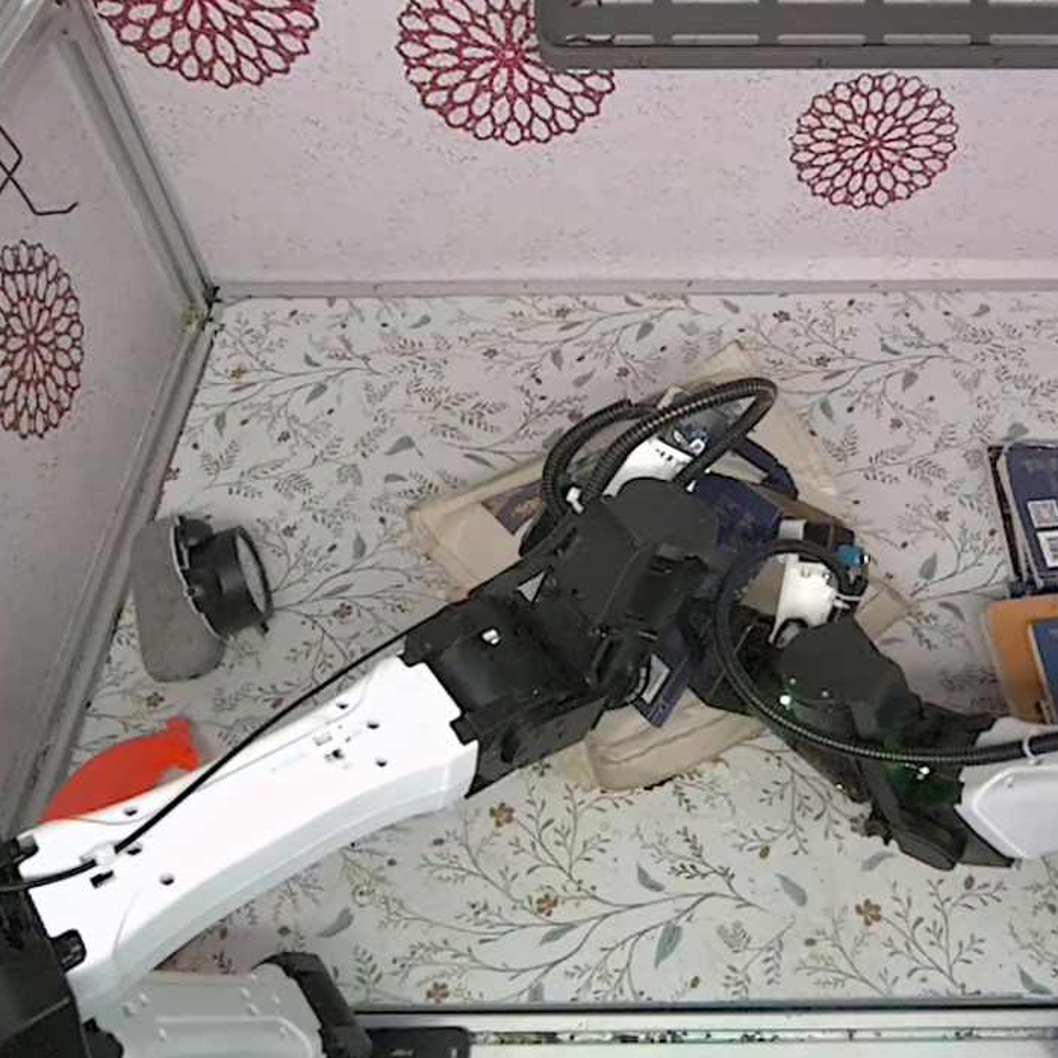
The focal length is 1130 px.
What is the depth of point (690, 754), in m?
0.89
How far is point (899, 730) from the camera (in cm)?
66.8
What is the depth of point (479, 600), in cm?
58.9
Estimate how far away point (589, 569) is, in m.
0.56
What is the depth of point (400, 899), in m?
0.83
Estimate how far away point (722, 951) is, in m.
0.81
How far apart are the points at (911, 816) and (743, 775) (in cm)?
25.3
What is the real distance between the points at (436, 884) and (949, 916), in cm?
38.2
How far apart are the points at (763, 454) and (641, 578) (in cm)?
26.4
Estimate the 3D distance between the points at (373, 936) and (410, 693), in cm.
40.4
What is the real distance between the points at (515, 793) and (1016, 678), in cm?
40.7
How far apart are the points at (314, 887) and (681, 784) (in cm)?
28.6
